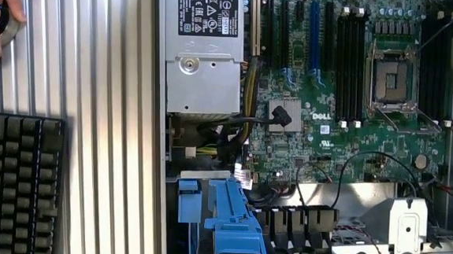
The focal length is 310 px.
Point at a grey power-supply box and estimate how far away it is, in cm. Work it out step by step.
Position in the image: (205, 8)
Edges: (165, 43), (243, 43)
Apparent size = 243 − 165 = 78 px
Physical size ≈ 6.5 cm
Distance from the camera = focal length × physical size / apparent size = 310 × 6.5 / 78 = 25.8 cm
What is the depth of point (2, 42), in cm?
39.5
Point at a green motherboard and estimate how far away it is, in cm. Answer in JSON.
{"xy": [390, 123], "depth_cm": 40.5}
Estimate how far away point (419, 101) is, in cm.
43.8
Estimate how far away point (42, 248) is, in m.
0.395
